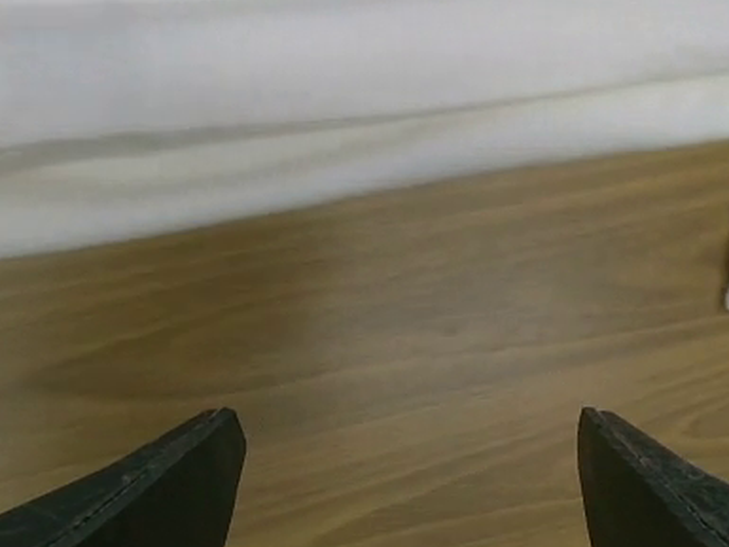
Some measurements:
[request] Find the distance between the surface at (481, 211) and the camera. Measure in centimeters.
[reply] The camera is separated from the surface at (481, 211) by 22.2 centimeters.
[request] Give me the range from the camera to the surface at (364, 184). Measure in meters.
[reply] The camera sees the surface at (364, 184) at a depth of 0.207 meters.
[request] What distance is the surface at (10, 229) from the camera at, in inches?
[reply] The z-distance from the camera to the surface at (10, 229) is 7.4 inches.
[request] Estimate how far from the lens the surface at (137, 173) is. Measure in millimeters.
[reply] The estimated depth of the surface at (137, 173) from the camera is 193 millimeters.
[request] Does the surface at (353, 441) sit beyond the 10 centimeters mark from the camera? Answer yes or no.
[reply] Yes.
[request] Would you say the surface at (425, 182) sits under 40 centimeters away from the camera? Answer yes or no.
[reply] Yes.
